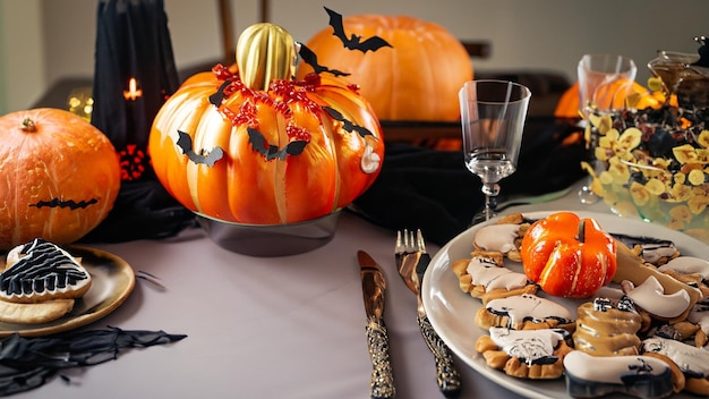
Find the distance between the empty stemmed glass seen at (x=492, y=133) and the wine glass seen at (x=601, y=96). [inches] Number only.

9.4

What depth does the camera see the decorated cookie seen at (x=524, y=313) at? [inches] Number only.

40.6

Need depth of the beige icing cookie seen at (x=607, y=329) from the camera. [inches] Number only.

39.3

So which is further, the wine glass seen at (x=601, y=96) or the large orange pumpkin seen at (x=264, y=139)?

wine glass

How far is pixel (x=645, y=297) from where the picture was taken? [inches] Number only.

41.2

